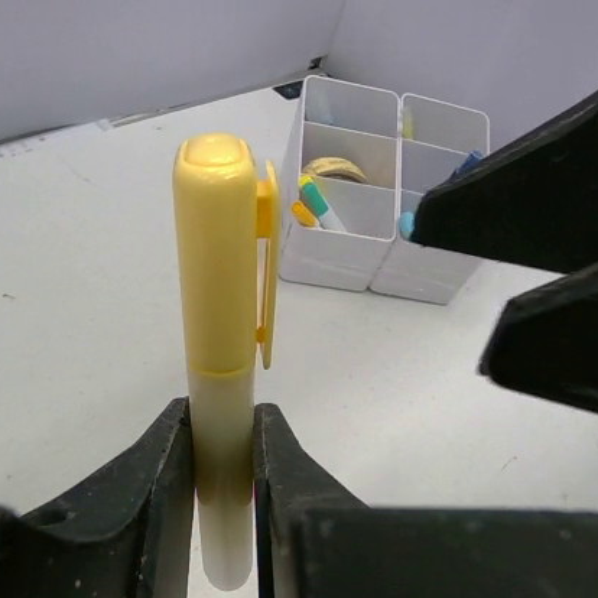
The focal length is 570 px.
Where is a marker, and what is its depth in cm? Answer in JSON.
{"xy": [311, 194], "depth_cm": 49.8}
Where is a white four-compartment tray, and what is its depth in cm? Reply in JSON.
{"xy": [350, 122], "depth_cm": 56.2}
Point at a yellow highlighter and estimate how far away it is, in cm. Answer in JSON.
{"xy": [227, 210], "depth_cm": 9.2}
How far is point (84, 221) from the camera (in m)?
0.548
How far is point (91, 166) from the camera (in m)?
0.600
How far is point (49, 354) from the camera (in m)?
0.450
